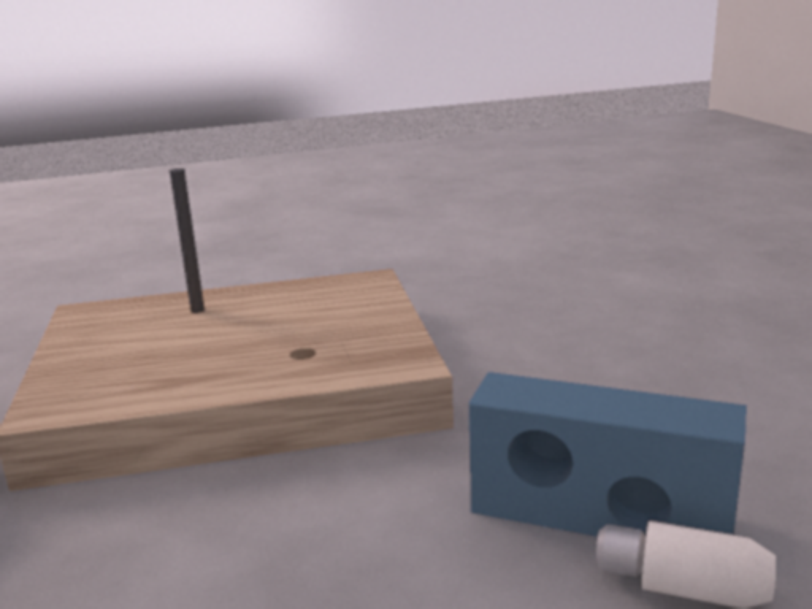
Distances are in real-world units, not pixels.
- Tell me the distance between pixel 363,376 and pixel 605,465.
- 10.9 cm
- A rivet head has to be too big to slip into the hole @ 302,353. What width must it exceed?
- 1.2 cm
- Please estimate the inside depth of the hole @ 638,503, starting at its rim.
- 1.0 cm
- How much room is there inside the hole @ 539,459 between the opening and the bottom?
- 1.8 cm
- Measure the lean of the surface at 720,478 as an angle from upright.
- 0 deg
